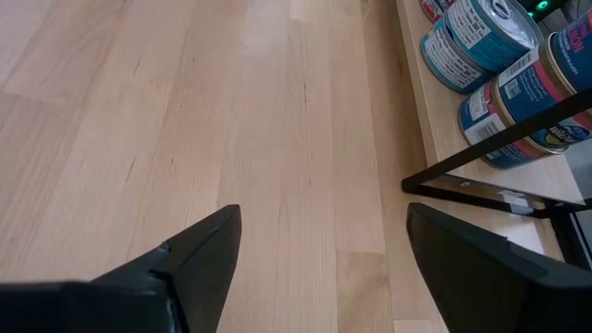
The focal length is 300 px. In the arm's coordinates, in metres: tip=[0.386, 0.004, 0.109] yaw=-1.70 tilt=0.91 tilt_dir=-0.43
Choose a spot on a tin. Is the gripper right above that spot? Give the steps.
Tin: at (457, 72)
Spot straight below the gripper: (250, 268)
Error right in the image ≈ 0.165 m
Error up in the image ≈ 0.175 m
Image right, in the arm's axes = (cos(yaw), sin(yaw)) = (cos(-1.70), sin(-1.70)) = (-0.129, -0.992)
Image up, in the arm's axes = (-sin(yaw), cos(yaw)) = (0.992, -0.129)
Move = error right × image right + error up × image up = 0.165 × (-0.129, -0.992) + 0.175 × (0.992, -0.129) = (0.152, -0.186) m
New position = tip + move = (0.386, 0.004) + (0.152, -0.186) = (0.538, -0.182) m
Distance to move = √(0.152² + (-0.186)²) = 0.240 m
Lined up (within 0.02 m)? 0.240 ≥ 0.02, so no
